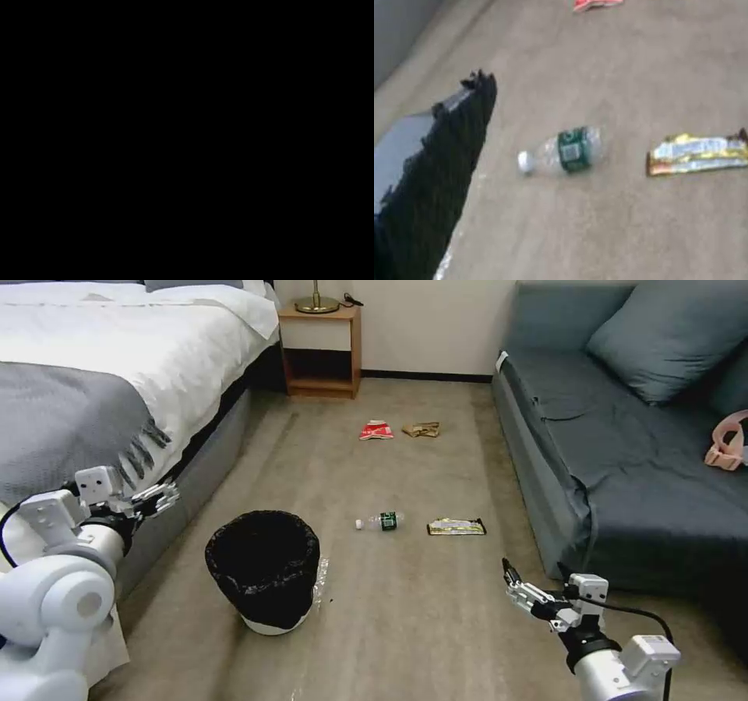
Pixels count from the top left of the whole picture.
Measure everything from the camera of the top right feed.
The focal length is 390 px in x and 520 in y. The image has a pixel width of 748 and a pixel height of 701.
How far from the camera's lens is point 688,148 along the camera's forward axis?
76.8 cm

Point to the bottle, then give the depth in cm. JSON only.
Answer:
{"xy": [563, 150], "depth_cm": 78.6}

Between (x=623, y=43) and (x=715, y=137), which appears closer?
(x=715, y=137)

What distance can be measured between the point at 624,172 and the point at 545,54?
0.48 metres

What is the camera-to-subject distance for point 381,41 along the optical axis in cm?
126.2

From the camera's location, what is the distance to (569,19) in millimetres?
1281

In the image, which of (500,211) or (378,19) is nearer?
(500,211)

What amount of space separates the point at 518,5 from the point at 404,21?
37.8cm

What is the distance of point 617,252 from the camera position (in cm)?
66.7

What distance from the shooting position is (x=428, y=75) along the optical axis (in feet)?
4.07

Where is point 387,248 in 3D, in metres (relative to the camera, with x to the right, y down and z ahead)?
(-0.031, 0.015, 0.078)

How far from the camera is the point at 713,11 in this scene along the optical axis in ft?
3.60

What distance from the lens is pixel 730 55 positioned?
36.97 inches

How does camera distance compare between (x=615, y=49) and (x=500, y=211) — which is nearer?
(x=500, y=211)

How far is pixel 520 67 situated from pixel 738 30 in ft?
2.04

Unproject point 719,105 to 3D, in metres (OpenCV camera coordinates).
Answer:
(0.357, -0.056, 0.830)

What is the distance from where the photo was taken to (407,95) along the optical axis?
1.18 meters

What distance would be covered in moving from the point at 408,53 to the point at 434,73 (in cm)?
19.1
